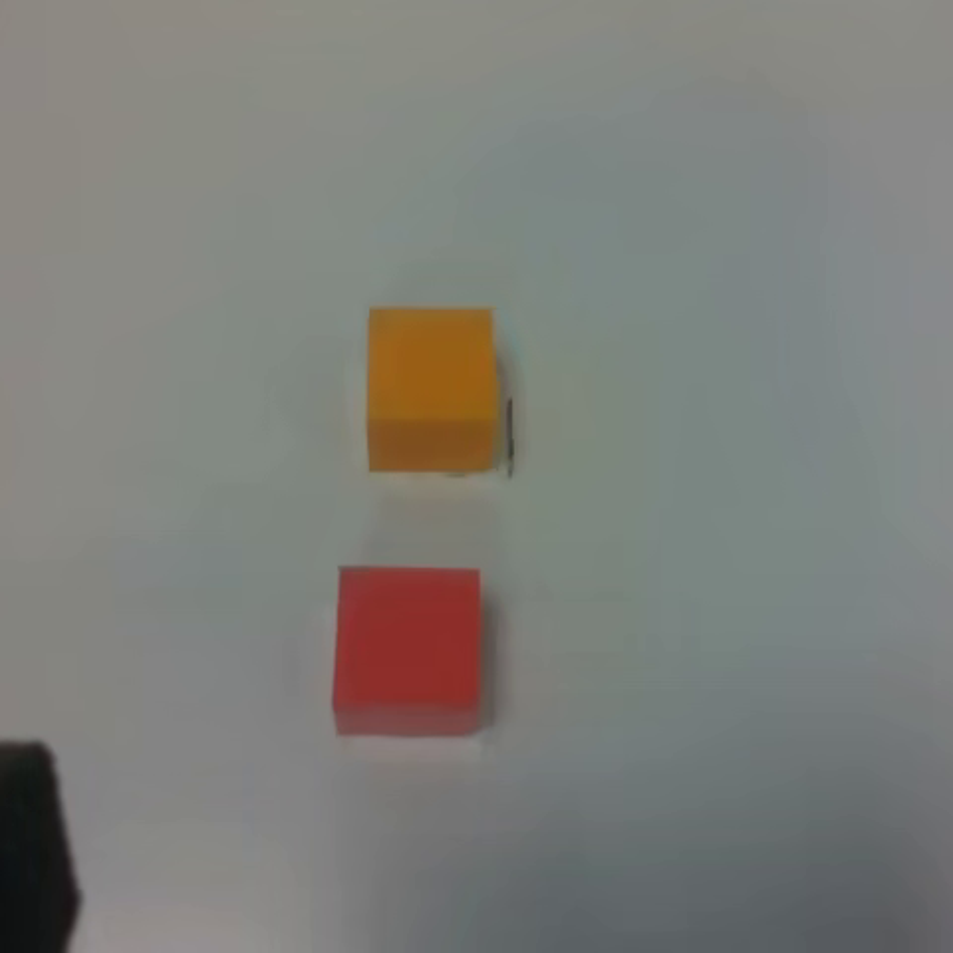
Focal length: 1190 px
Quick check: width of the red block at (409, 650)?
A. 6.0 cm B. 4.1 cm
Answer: B. 4.1 cm
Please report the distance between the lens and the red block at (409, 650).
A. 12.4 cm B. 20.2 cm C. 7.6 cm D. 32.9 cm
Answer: D. 32.9 cm
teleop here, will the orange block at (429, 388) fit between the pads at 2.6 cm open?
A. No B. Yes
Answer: A. No
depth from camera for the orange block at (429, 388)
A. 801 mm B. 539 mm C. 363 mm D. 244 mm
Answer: C. 363 mm
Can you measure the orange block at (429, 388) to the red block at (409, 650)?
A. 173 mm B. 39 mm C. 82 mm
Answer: C. 82 mm
